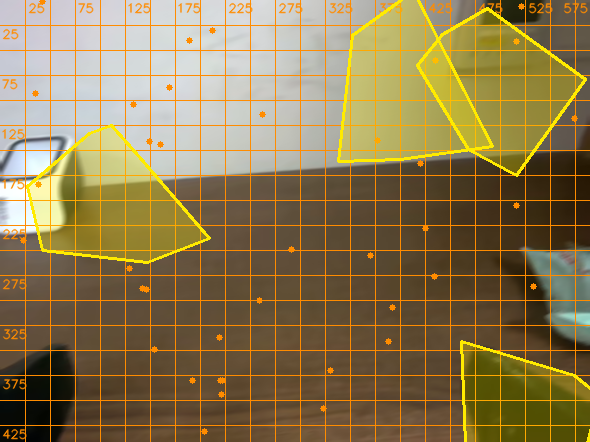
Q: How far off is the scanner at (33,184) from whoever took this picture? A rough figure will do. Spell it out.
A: Forty-six centimetres.
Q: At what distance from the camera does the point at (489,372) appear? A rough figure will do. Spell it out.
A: Nine centimetres.
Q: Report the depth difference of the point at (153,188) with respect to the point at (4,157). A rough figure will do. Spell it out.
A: Eleven centimetres.
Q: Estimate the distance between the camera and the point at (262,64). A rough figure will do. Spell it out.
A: Fifty-five centimetres.
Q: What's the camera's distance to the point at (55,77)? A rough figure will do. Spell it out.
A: Fifty-two centimetres.
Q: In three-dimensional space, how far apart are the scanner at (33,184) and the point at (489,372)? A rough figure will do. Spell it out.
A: Fifty-two centimetres.
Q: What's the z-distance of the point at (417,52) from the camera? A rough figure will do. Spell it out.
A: Fifty-seven centimetres.
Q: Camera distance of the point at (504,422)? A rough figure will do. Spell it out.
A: Eight centimetres.
